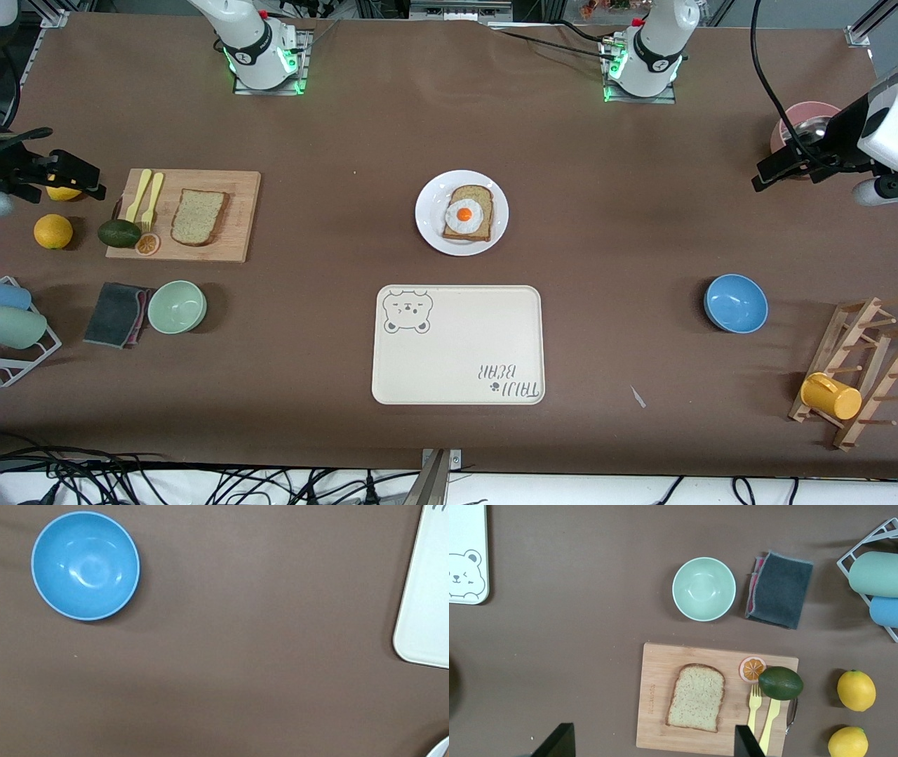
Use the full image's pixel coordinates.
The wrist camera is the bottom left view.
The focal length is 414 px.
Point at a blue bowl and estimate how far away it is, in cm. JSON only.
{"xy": [85, 567], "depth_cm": 54.8}
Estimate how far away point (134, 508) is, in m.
0.55
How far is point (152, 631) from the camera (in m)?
0.58
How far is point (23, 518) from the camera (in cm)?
54.9
